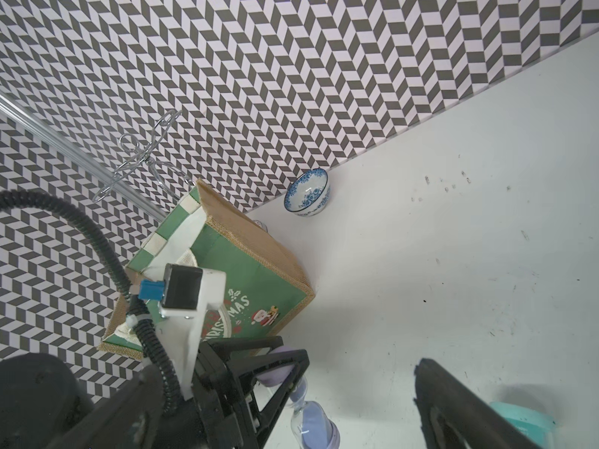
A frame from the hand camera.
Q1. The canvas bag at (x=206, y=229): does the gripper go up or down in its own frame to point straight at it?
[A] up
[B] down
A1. [B] down

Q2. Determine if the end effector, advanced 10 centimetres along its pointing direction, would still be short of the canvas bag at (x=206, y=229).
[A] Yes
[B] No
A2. [A] Yes

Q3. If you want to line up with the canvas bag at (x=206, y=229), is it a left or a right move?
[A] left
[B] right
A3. [A] left

